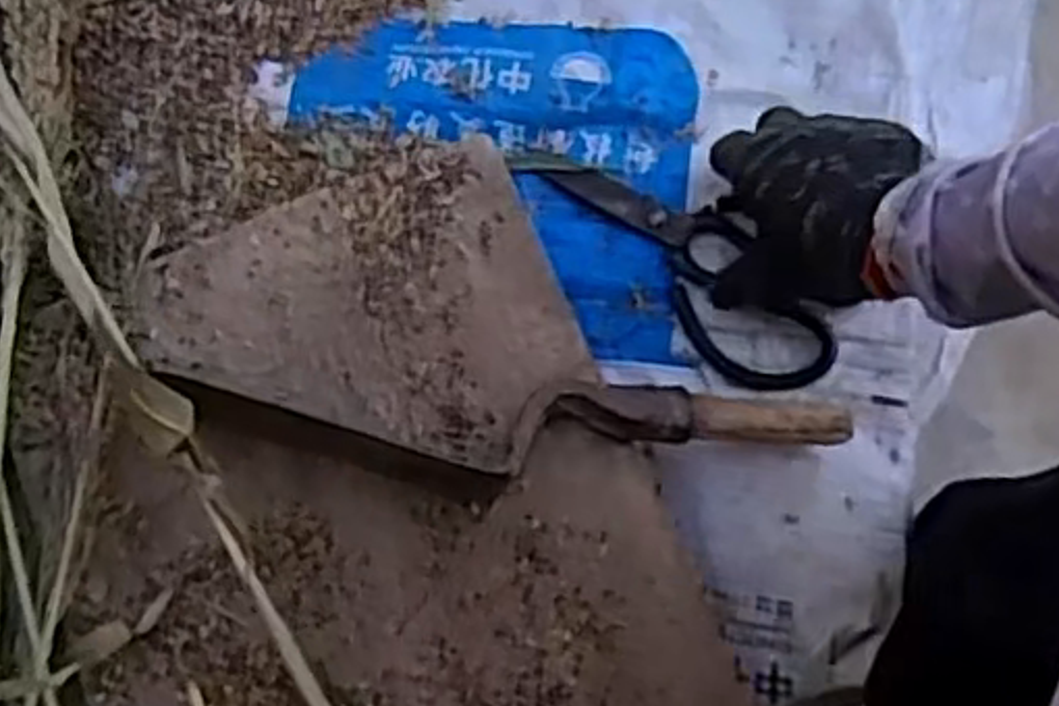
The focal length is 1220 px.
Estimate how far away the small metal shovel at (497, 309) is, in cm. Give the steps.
Opposite edges: (205, 238), (846, 441)
Real size ~ 35.2 cm
Apparent size = sqrt((846 - 205)**2 + (441 - 238)**2) = 672 px
Depth = focal length * real size / apparent size = 1220 * 35.2 / 672 = 63.9 cm
